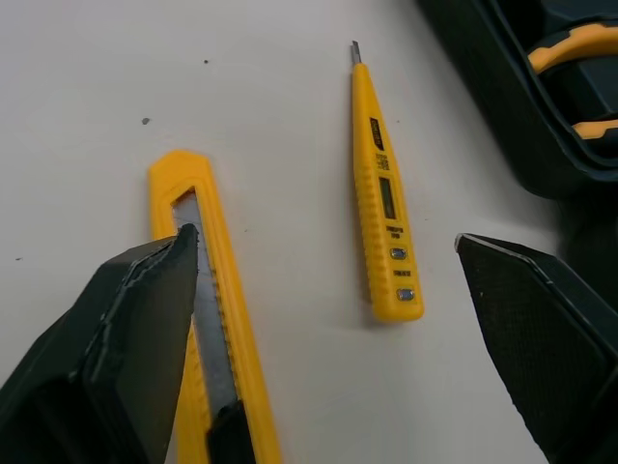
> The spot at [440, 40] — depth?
~20.3 centimetres
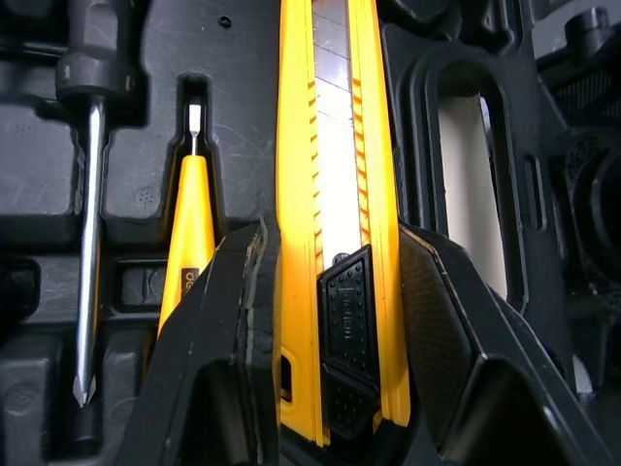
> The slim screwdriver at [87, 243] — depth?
~9.4 centimetres
